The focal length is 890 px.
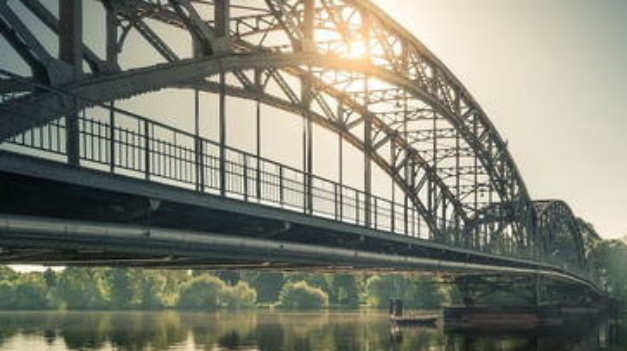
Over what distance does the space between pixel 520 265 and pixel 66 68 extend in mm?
58900

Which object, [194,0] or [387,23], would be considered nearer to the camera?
[194,0]

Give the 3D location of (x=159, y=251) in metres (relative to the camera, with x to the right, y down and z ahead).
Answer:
(-4.02, 2.00, 24.15)

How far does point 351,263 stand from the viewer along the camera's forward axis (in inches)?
1497

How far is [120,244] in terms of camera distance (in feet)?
73.4

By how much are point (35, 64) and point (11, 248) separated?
4331mm

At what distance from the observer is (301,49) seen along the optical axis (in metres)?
35.2

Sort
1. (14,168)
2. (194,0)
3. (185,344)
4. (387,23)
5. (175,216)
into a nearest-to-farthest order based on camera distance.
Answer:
(14,168) < (175,216) < (194,0) < (387,23) < (185,344)

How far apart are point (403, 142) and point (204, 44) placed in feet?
114

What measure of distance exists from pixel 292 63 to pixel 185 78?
27.7 feet

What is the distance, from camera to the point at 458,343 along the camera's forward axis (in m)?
66.4

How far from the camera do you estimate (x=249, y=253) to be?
92.8 feet

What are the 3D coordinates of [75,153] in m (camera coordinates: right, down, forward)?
(-5.02, -0.48, 19.59)

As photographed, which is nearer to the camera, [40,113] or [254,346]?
[40,113]

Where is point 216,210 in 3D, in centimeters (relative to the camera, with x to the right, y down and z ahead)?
(-253, 91, 2405)

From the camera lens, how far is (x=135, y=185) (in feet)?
67.3

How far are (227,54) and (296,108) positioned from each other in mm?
10599

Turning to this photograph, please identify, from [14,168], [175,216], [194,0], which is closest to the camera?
[14,168]

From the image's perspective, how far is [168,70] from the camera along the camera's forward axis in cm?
2591

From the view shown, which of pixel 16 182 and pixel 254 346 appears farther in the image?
pixel 254 346

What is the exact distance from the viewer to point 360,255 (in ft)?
124

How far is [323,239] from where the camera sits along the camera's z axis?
35519 mm

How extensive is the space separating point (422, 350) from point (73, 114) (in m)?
42.8
